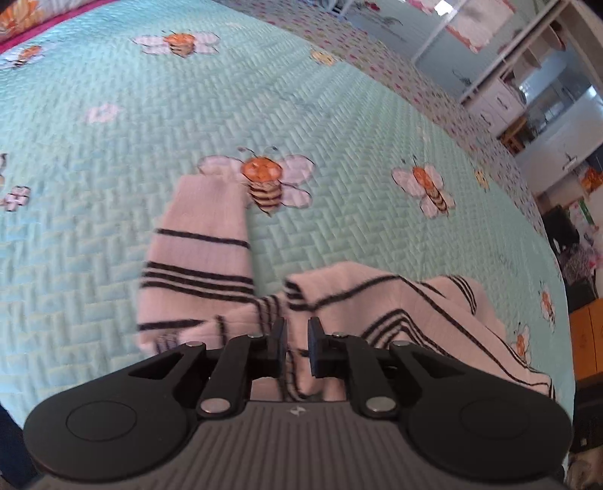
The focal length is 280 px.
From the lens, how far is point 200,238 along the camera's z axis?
0.24m

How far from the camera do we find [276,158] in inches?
13.32

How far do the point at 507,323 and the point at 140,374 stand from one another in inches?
21.05

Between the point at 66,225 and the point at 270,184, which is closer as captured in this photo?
the point at 66,225

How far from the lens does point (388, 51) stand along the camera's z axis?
957 millimetres

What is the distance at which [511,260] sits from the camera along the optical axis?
0.51 meters

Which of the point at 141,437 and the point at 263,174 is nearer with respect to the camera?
the point at 141,437

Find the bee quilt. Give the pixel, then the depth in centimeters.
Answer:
[112, 234], 20.9 centimeters

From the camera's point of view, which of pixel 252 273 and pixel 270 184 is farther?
pixel 270 184

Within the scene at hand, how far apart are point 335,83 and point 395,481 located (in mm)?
629

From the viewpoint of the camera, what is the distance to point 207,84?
351 mm

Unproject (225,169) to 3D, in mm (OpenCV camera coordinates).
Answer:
(-83, -94, 298)

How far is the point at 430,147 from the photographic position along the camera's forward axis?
56.2 centimetres

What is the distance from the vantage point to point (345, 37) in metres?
0.79

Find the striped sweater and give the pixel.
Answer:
(396, 305)

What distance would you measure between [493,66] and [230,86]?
2.21 meters

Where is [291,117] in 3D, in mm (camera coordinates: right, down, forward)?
(-12, -206, 392)

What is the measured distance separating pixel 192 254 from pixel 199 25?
0.55 metres

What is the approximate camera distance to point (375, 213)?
14.31 inches
